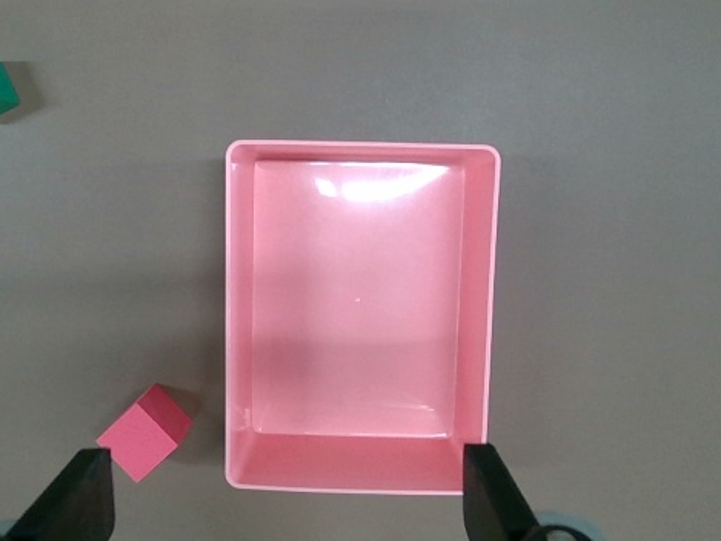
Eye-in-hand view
point 546,469 depth estimate: 67.0 centimetres
point 59,512 depth estimate: 11.9 centimetres
point 574,160 depth estimate: 61.9 centimetres
point 687,440 depth estimate: 67.0 centimetres
